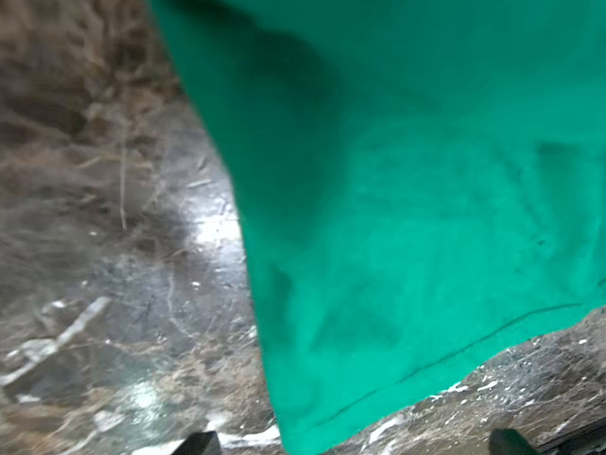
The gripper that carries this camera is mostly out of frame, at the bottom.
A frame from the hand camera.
1. quick check: the cloth at pixel x=471, y=192 left or right of the tool tip
The answer is right.
2. vertical offset of the cloth at pixel x=471, y=192 from the tool axis in the gripper's own frame?
The cloth at pixel x=471, y=192 is 4.8cm up.
3. What's the along-axis gap between the gripper tips and the cloth at pixel x=471, y=192?
Looks like 5.2cm.
